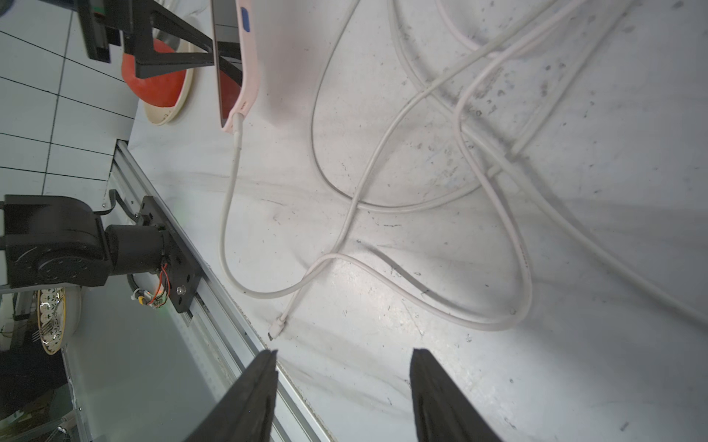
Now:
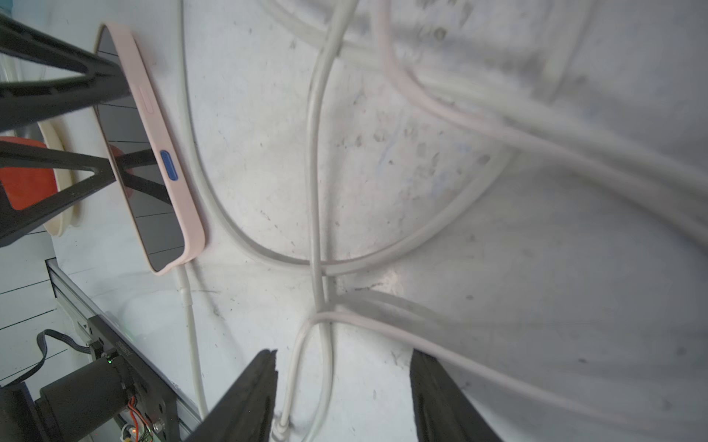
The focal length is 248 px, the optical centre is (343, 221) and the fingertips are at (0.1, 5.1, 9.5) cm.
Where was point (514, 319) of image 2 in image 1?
[464, 259]
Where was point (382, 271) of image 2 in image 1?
[404, 218]
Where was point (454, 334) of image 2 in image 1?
[430, 262]
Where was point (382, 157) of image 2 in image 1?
[428, 158]
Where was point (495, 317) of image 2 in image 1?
[455, 256]
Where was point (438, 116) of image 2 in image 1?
[463, 149]
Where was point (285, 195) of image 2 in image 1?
[363, 159]
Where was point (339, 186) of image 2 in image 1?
[398, 165]
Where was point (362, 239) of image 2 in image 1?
[400, 198]
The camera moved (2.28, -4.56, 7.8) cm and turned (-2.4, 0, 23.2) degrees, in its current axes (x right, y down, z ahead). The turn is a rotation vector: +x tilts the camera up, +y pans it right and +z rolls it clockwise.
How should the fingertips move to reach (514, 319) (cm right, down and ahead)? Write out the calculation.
Match in image 1: (464, 259)
Lens distortion: small
Corrected for the turn = (464, 259) rotated by (2.4, 0, -23.2) degrees = (467, 198)
Parallax in y = 198 − 319 = -121 px
Pixels from centre = 198 − 221 = -23 px
Depth = (focal length × move down − pixels from centre × move ahead) / parallax = (248 × (-4.56) − (-23) × 7.8) / (-121) = (-1130.88 − (-179.4)) / (-121) = -951.48 / (-121) = 7.9 cm
Right of the camera ≈ 5.4 cm
Down from the camera ≈ 2.9 cm
Offset = (right, down, depth) − fingertips = (5.4, 2.9, 7.9) − (0.1, 5.1, 9.5) = (5.3, -2.2, -1.6) cm
Would closing now pinch that exact spot? no
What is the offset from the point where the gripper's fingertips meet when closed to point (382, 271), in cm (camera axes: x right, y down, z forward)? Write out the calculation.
Match in image 1: (404, 218)
Lens distortion: small
Corrected for the turn = (404, 218) rotated by (2.4, 0, -23.2) degrees = (396, 184)
Parallax in y = 184 − 271 = -87 px
Pixels from centre = 184 − 221 = -37 px
Depth = (focal length × move down − pixels from centre × move ahead) / parallax = (248 × (-4.56) − (-37) × 7.8) / (-87) = (-1130.88 − (-288.6)) / (-87) = -842.28 / (-87) = 9.7 cm
Right of the camera ≈ 1.5 cm
Down from the camera ≈ 1.8 cm
Offset = (right, down, depth) − fingertips = (1.5, 1.8, 9.7) − (0.1, 5.1, 9.5) = (1.4, -3.3, 0.2) cm
Would closing now pinch that exact spot? no
